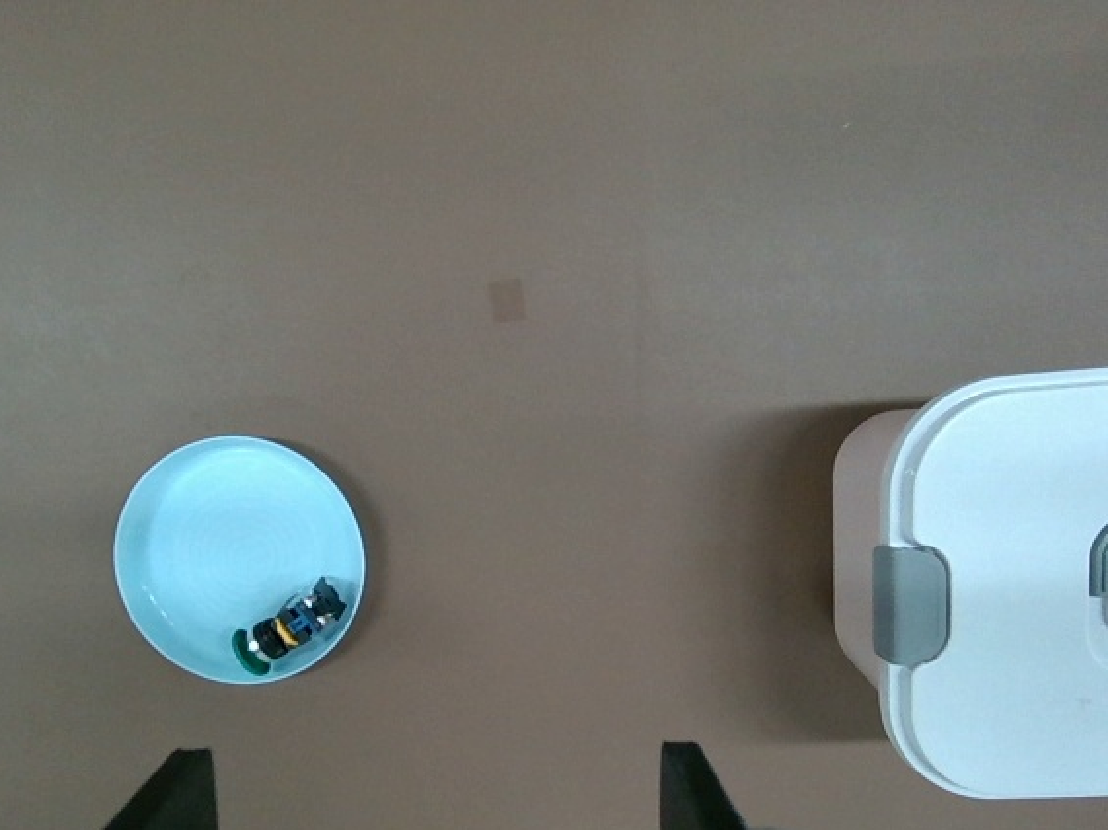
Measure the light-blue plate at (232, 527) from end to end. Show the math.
True size ≈ 18.7 cm
Opposite edges: (113, 560), (365, 560)
Size in the image = 365 - 113 = 252 px
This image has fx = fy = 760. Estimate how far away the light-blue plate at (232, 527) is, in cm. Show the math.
Depth = focal length × true size / size in the image = 760 × 18.7 / 252 = 56.4 cm
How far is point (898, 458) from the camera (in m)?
0.398
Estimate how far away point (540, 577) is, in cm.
56.3
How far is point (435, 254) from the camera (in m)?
0.537
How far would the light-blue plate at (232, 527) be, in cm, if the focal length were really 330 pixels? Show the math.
Depth = focal length × true size / size in the image = 330 × 18.7 / 252 = 24.5 cm
